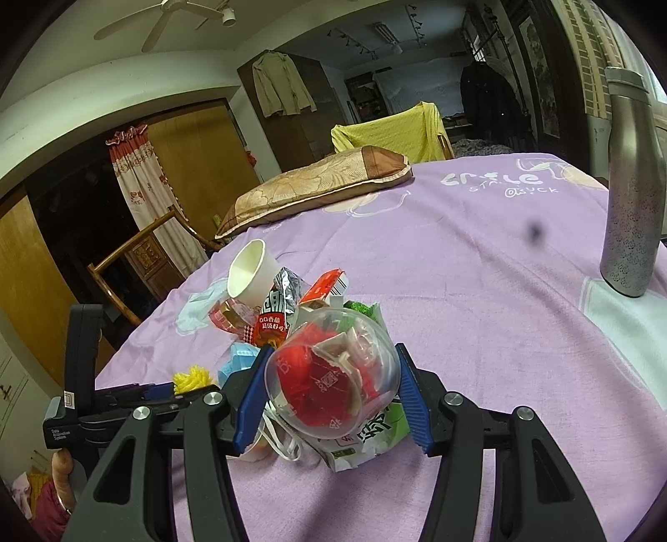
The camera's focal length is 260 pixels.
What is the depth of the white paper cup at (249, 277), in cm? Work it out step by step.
Actual size: about 5.9 cm
Edges: (238, 301), (265, 247)
Size in the image = sqrt((265 - 238)^2 + (301 - 247)^2) = 60 px
Depth = focal length * actual size / size in the image = 260 * 5.9 / 60 = 25.6 cm
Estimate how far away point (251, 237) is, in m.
0.651
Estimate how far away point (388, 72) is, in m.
3.545
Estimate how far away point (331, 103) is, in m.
2.658
